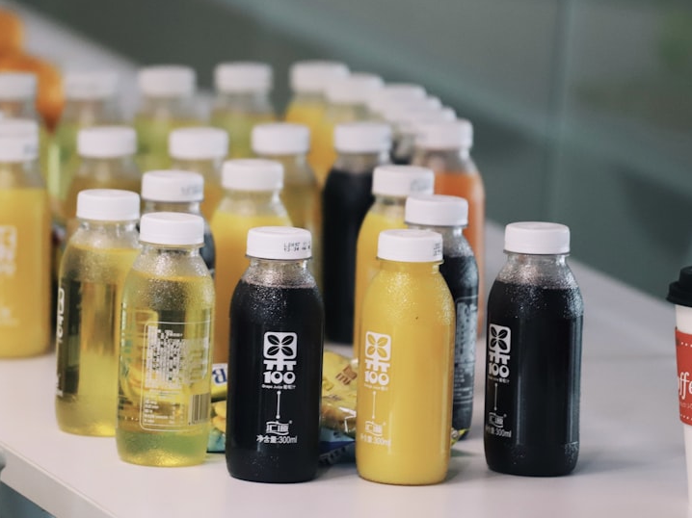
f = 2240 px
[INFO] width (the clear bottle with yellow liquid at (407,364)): 0.2 ft
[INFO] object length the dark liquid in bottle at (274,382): 0.4 ft
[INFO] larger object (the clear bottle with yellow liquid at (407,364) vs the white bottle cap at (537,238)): the clear bottle with yellow liquid
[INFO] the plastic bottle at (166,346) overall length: 0.5 ft
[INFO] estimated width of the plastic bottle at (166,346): 0.2 ft
